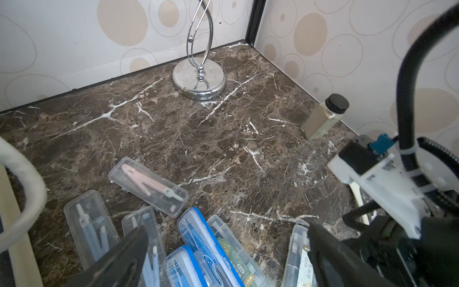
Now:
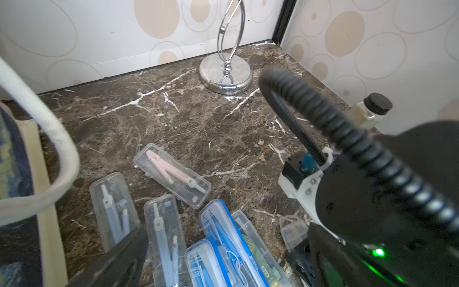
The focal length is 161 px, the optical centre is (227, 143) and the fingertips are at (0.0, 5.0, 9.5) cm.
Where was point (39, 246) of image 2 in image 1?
[13, 277]
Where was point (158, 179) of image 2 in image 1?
[135, 193]
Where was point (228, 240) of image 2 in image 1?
[204, 245]
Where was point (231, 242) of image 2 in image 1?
[206, 246]
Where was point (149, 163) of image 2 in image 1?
[125, 177]
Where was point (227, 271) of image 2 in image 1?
[203, 274]
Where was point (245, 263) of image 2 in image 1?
[219, 265]
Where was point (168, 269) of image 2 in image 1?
[149, 278]
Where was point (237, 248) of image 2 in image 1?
[212, 252]
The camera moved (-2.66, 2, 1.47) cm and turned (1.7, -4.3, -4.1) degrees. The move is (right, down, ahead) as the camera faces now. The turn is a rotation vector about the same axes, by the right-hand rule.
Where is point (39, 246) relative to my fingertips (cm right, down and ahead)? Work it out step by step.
Same point in image 1: (13, 277)
Lens distortion: small, but non-square pixels can throw off triangulation
Depth ≈ 16.3 cm
Right of the camera ≈ -19.2 cm
Down from the camera ≈ 9.9 cm
From the fingertips = (right, down, depth) - fingertips = (-19.2, 9.9, 16.3) - (0.0, 5.0, 9.5) = (-19.2, 4.9, 6.8) cm
Is that point where the fingertips would close? no
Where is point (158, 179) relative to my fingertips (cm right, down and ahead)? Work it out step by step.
Same point in image 1: (135, 193)
Lens distortion: small
Corrected for the turn = (135, 193) rotated by (-1.7, 4.3, 4.1) degrees = (146, 190)
Shift in x = 146 - 158 = -12 px
Pixels from centre = 146 - 227 = -81 px
Depth = (focal length * move right - pixels from centre * move ahead) / shift = (161 * (-2.66) - (-81) * 1.47) / (-12) = (-428.26 - (-119.07)) / (-12) = -309.19 / (-12) = 25.8 cm
Right of the camera ≈ -11.1 cm
Down from the camera ≈ 5.5 cm
From the fingertips = (right, down, depth) - fingertips = (-11.1, 5.5, 25.8) - (0.0, 5.0, 9.5) = (-11.1, 0.5, 16.3) cm
Is that point where the fingertips would close? no
